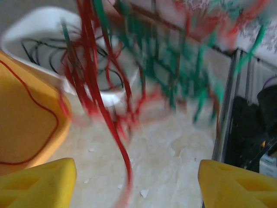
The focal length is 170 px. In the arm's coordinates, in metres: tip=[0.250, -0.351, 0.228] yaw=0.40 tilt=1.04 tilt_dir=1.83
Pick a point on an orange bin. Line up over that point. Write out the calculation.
Orange bin: pixel (17, 108)
Going straight down, the gripper lands at: (104, 197)
Gap right in the picture ≈ -0.169 m
Gap up in the picture ≈ 0.133 m
Picture right, in the arm's axes = (cos(yaw), sin(yaw)) = (cos(0.40), sin(0.40)) = (0.921, 0.389)
Picture up, in the arm's axes = (-sin(yaw), cos(yaw)) = (-0.389, 0.921)
Move = gap right * picture right + gap up * picture up = -0.169 * (0.921, 0.389) + 0.133 * (-0.389, 0.921) = (-0.207, 0.057) m
Target = tip + move = (0.250, -0.351) + (-0.207, 0.057) = (0.043, -0.294) m
Length of the move = sqrt((-0.207)^2 + 0.057^2) = 0.215 m
Lined up before the move (within 0.02 m)? 0.215 >= 0.02, so no
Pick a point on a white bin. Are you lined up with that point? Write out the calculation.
White bin: pixel (26, 26)
Going straight down, the gripper lands at: (104, 197)
Gap right in the picture ≈ -0.191 m
Gap up in the picture ≈ 0.288 m
Picture right, in the arm's axes = (cos(yaw), sin(yaw)) = (cos(0.40), sin(0.40)) = (0.921, 0.389)
Picture up, in the arm's axes = (-sin(yaw), cos(yaw)) = (-0.389, 0.921)
Move = gap right * picture right + gap up * picture up = -0.191 * (0.921, 0.389) + 0.288 * (-0.389, 0.921) = (-0.288, 0.191) m
Target = tip + move = (0.250, -0.351) + (-0.288, 0.191) = (-0.038, -0.160) m
Length of the move = sqrt((-0.288)^2 + 0.191^2) = 0.346 m
Lined up (within 0.02 m)? 0.346 >= 0.02, so no
